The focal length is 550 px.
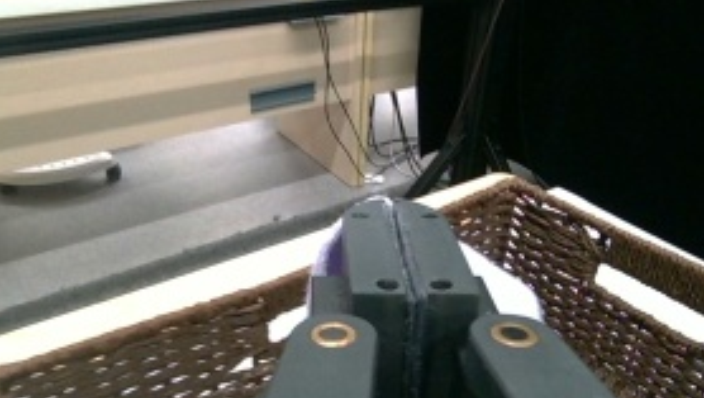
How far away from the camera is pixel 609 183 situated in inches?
57.62

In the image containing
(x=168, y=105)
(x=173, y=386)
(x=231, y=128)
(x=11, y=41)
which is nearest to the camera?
(x=173, y=386)

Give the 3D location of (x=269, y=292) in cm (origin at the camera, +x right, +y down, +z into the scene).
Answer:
(-5.0, 5.7, 33.0)

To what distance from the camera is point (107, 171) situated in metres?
1.893

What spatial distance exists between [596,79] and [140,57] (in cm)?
115.1

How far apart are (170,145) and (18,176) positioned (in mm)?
571

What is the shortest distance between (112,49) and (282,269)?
1.024 metres

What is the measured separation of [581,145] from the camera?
1.509 m

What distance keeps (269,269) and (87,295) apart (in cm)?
107.1

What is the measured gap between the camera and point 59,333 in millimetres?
446

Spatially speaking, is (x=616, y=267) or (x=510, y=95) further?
(x=510, y=95)

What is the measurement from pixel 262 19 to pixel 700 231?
1.102 metres

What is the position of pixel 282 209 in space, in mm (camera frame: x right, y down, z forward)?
(-226, 34, 1772)

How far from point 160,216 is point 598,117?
4.254 ft

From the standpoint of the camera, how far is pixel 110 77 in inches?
52.39

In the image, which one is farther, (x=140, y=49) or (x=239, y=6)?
(x=140, y=49)

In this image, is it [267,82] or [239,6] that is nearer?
[239,6]

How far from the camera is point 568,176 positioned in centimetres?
156.6

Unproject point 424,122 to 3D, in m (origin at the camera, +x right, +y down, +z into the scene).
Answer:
(0.234, -0.247, 1.818)

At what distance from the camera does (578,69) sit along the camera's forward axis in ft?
4.807

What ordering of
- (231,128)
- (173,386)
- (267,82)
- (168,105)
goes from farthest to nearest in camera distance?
1. (231,128)
2. (267,82)
3. (168,105)
4. (173,386)

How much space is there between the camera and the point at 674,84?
1.272 m

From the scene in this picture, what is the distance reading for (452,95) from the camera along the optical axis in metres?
1.719
